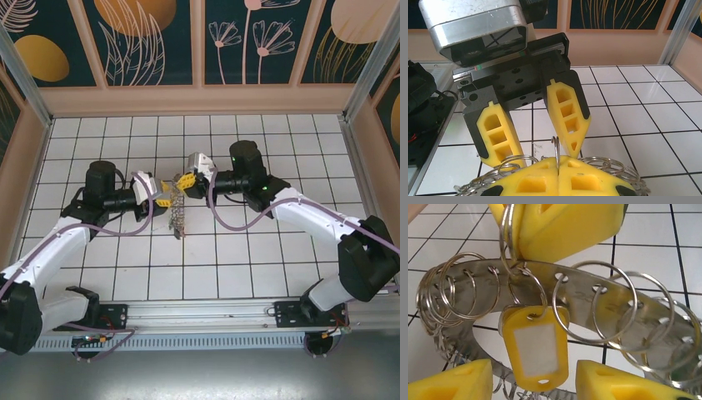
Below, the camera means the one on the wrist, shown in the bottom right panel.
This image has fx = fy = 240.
(1) My fingers need to get to the key at <534, 349>. Left or right, up or down, forward or back, by how much each? Roughly is fine.
Solution: Right by 0 millimeters / up by 13 millimeters / back by 2 millimeters.
